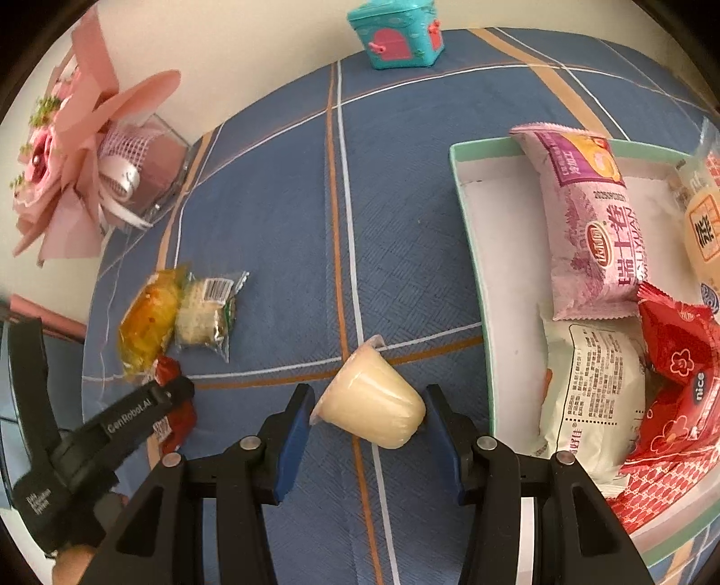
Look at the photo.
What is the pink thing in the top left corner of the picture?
A wrapped flower bouquet

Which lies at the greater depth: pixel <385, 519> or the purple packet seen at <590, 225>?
pixel <385, 519>

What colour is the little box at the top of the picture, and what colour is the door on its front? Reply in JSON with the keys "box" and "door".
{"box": "turquoise", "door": "pink"}

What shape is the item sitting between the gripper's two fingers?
It is a small tapered cup, wider at the rimmed end and narrower at the other.

